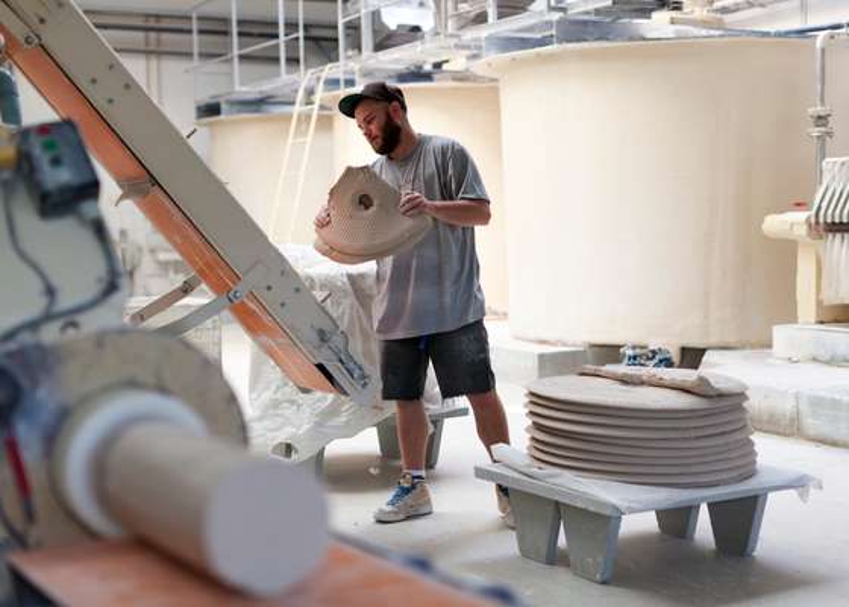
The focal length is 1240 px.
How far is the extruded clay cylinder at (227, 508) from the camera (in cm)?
123.2
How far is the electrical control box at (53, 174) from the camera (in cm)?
174.7
